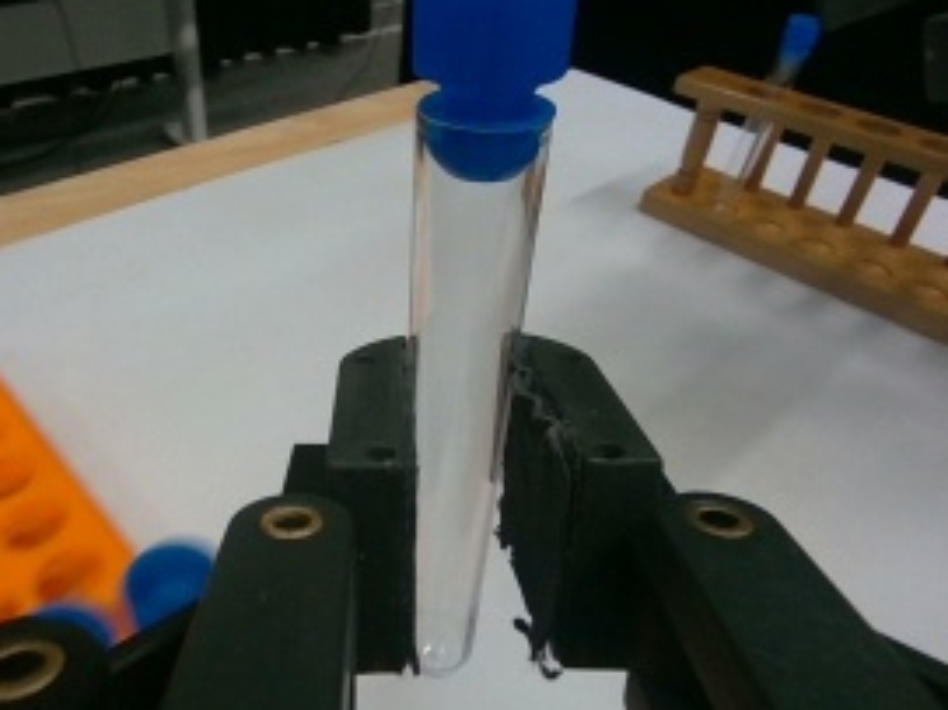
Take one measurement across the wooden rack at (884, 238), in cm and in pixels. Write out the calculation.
Actual size ≈ 9.0 cm
Opposite edges: (865, 304), (918, 130)
Size in pixels = √((918 − 865)² + (304 − 130)²) = 182 px
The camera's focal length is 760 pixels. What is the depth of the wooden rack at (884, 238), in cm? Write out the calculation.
Distance from the camera = focal length × actual size ÷ size in pixels = 760 × 9.0 ÷ 182 = 37.6 cm
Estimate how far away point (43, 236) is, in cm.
42.3
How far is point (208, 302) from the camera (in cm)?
38.2
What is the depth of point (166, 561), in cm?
11.7
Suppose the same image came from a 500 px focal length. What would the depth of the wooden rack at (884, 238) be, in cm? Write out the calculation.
Distance from the camera = focal length × actual size ÷ size in pixels = 500 × 9.0 ÷ 182 = 24.7 cm
